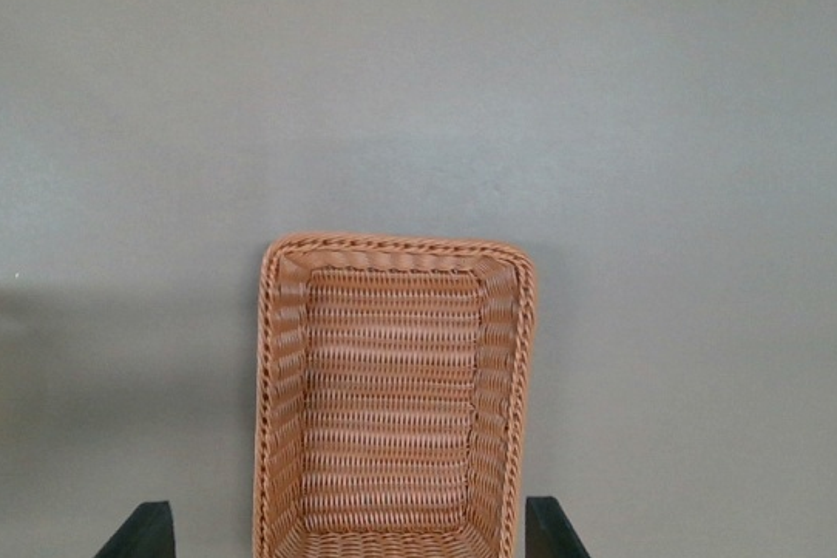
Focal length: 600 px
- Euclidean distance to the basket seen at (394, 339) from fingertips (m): 0.426
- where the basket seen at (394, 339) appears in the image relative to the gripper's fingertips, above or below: above
